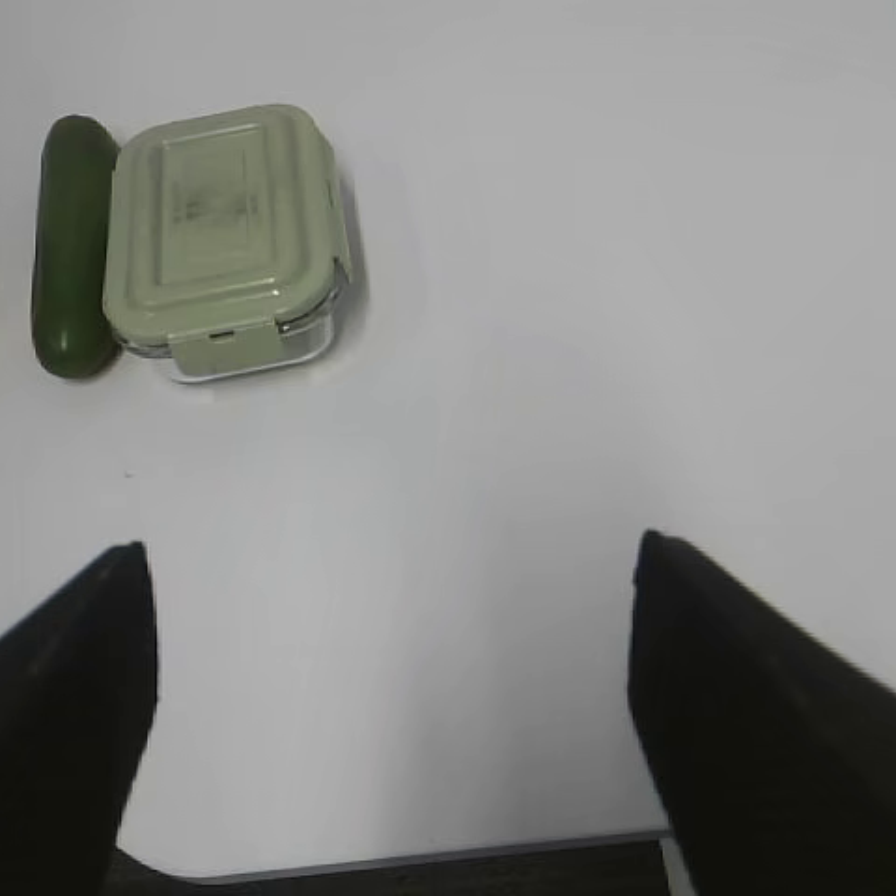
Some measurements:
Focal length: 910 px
(1) If the gripper is at the image centre, which way, left or right, must it move in the image to get away from the cucumber?
Solution: Right
(2) Which way should I slide the crop box to centre the cucumber, right or left?
Solution: Left
